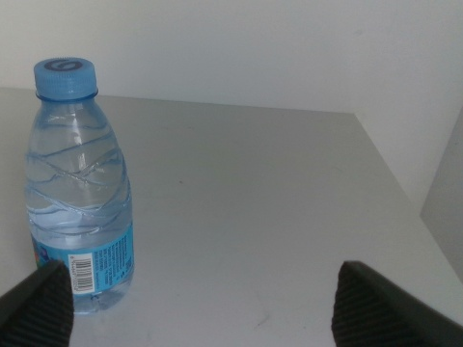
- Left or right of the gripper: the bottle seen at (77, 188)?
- Confirmed: left.
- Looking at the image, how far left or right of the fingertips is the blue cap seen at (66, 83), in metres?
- 0.064 metres left, more or less.
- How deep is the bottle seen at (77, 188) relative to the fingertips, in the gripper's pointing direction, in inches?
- 4.8 inches or so.
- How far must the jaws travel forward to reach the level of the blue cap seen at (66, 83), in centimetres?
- Roughly 11.5 centimetres.
